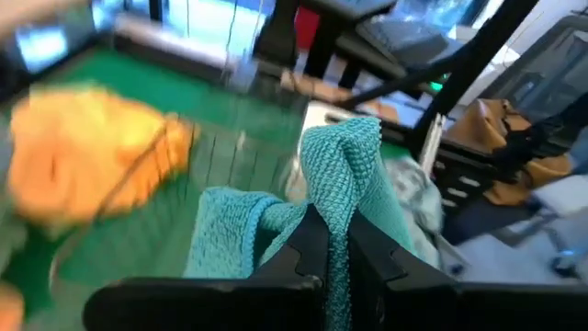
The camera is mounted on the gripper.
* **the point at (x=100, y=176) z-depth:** 382 mm
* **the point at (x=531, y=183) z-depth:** 1024 mm
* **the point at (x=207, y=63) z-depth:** 674 mm
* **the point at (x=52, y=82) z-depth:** 517 mm
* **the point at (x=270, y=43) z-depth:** 571 mm
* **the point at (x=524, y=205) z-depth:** 1162 mm
